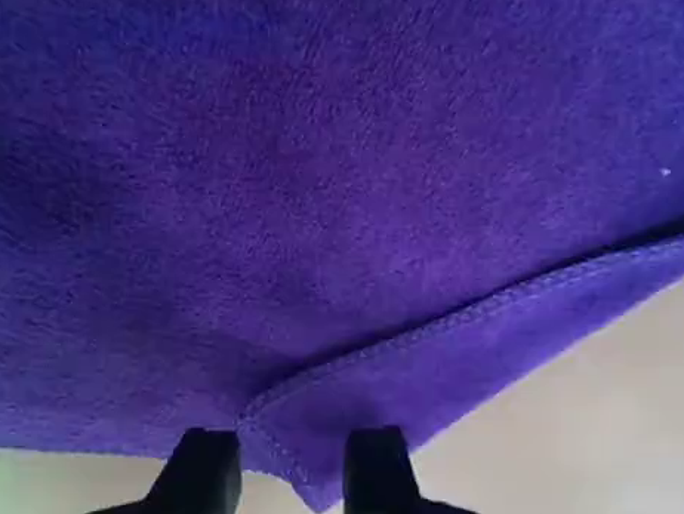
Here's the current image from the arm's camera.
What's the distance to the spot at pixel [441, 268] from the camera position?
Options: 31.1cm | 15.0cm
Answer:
15.0cm
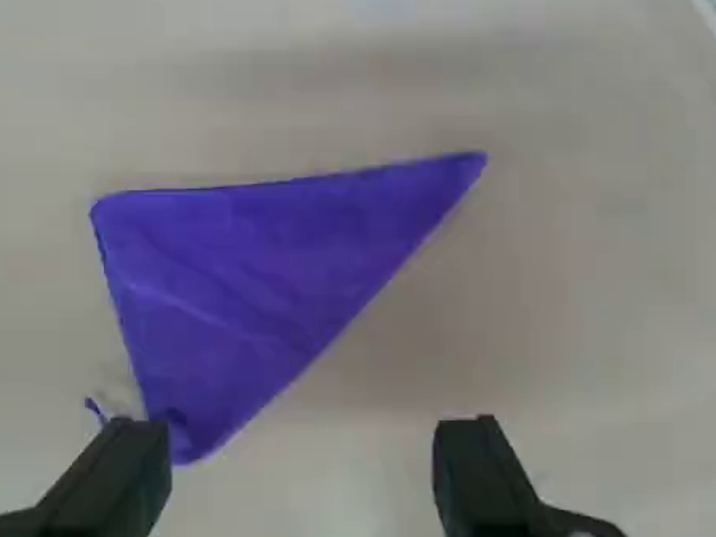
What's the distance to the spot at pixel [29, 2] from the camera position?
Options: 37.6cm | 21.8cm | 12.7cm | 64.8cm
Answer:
37.6cm
